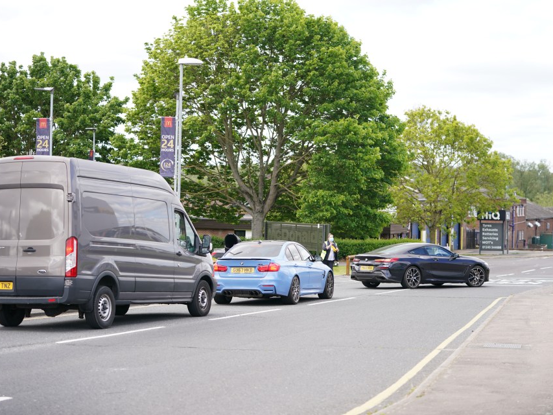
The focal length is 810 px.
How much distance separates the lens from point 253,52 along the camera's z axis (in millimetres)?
39994

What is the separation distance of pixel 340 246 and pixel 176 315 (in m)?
31.0

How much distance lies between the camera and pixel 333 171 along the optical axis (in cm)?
4030

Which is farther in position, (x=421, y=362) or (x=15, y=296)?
(x=15, y=296)

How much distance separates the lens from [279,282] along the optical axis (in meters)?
18.1

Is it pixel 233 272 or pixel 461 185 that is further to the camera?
pixel 461 185

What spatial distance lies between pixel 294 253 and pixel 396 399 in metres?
12.0

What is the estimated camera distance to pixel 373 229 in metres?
42.5

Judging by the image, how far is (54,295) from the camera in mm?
12246

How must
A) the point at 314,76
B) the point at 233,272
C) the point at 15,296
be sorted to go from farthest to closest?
the point at 314,76
the point at 233,272
the point at 15,296

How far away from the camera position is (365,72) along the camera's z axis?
42873 millimetres

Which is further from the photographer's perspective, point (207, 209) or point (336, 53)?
point (207, 209)

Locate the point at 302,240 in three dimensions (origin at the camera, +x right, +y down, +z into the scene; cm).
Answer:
(136, 172, 4238)

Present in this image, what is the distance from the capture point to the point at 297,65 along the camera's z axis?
40820 mm

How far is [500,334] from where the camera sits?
1244 centimetres

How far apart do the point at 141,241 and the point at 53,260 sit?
199 centimetres

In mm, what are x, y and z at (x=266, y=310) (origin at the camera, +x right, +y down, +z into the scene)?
(-206, 2181, 17155)

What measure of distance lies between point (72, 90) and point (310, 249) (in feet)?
80.1

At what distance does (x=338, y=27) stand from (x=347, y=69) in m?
2.71

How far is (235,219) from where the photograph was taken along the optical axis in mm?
48830

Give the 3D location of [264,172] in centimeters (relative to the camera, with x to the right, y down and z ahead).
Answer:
(-63, -192, 4387)

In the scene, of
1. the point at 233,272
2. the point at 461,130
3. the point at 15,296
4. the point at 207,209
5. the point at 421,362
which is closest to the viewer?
the point at 421,362

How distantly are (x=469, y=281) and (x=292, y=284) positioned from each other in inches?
424
